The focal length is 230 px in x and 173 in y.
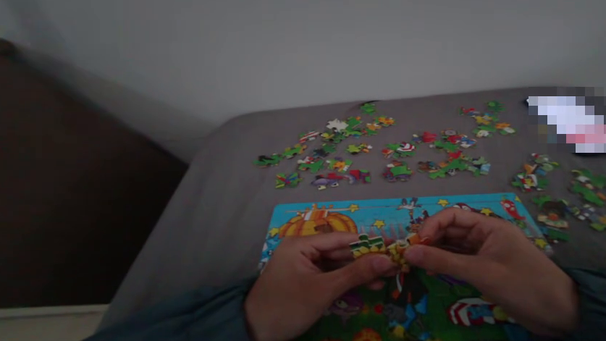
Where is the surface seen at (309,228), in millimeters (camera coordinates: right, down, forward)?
(11, 87, 294)

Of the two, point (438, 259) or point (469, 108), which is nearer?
point (438, 259)

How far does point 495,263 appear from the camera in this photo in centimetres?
15.0

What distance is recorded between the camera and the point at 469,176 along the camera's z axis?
0.269m

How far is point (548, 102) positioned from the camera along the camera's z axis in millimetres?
277

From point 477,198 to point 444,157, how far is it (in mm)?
83

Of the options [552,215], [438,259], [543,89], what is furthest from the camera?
[543,89]

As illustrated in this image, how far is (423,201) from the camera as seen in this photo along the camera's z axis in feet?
0.886

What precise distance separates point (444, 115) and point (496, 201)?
0.663 ft

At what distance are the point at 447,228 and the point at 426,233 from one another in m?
0.027

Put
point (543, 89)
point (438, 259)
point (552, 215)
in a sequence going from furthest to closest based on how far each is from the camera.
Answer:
point (543, 89) > point (552, 215) > point (438, 259)

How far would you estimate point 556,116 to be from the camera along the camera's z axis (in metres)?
0.266

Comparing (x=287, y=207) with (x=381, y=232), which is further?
(x=287, y=207)

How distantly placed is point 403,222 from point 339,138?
19.1cm

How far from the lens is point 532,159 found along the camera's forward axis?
0.253 metres

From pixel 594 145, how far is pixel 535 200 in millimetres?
160

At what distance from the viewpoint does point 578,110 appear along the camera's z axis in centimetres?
24.5

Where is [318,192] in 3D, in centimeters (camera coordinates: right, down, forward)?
(2.2, 3.7, 32.2)

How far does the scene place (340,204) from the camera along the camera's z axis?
30.2cm

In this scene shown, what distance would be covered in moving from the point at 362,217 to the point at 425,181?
0.104 metres

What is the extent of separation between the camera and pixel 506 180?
9.87 inches

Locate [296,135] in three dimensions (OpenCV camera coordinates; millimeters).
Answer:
(-10, -80, 398)

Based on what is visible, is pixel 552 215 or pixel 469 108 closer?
pixel 552 215
